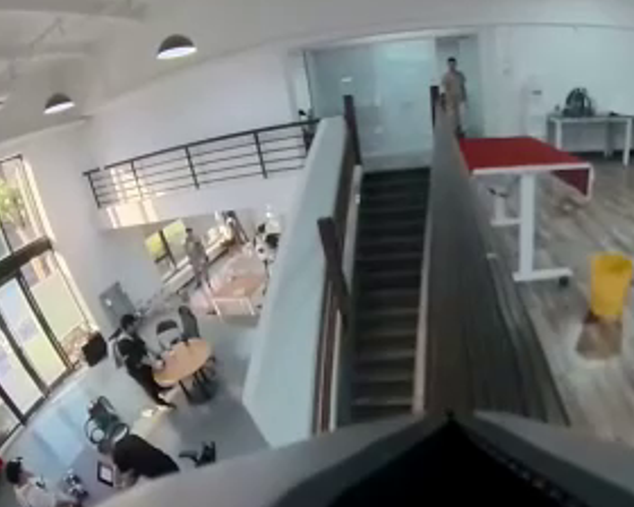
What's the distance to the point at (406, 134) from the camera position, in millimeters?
5494 millimeters

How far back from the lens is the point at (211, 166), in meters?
5.491 meters

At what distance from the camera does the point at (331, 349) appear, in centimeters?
320.5 centimeters

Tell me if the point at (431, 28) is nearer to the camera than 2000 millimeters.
No

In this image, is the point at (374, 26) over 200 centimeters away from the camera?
Yes

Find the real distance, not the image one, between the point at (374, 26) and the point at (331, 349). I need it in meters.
4.123 meters

